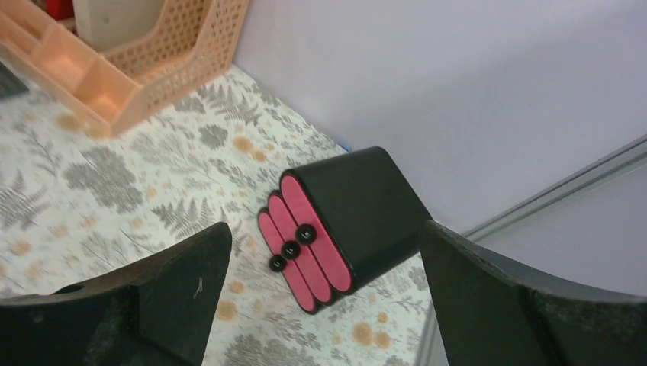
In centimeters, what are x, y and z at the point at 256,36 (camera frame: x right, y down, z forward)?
(-15.2, -32.7, 71.3)

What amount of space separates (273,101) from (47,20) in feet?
1.364

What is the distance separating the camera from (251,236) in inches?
22.83

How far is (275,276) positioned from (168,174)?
10.06 inches

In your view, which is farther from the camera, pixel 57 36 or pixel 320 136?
pixel 320 136

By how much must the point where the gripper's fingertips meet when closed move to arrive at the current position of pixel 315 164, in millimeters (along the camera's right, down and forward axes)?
(-16, -52, 348)

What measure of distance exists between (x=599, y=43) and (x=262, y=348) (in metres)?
0.678

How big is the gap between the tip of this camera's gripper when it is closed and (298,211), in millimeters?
324

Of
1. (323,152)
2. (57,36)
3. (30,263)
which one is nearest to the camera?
(30,263)

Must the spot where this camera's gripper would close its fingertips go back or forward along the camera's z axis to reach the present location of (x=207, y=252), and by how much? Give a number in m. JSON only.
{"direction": "back", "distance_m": 0.031}

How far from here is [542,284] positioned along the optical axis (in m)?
0.074

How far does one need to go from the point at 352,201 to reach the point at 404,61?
1.027 ft

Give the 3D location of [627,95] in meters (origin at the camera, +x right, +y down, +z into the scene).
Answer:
(0.470, -0.142, 0.510)

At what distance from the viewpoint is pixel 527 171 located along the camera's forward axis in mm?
657

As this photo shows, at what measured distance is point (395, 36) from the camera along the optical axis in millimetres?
596

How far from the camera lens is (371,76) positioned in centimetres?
66.5

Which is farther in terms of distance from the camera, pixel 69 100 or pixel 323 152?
pixel 323 152

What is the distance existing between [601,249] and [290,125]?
2.026ft

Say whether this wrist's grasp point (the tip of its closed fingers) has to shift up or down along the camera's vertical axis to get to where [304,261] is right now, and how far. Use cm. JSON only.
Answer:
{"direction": "down", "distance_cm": 9.2}

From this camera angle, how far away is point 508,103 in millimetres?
588

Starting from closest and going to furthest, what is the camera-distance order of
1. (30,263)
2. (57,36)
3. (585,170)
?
(30,263) < (57,36) < (585,170)

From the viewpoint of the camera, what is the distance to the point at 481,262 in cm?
9.2

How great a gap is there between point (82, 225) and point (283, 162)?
1.189ft

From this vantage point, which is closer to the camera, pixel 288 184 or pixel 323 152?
pixel 288 184

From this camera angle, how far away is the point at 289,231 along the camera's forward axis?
0.504 meters

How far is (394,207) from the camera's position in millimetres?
507

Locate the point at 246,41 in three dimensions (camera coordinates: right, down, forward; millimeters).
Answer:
(-180, -324, 732)
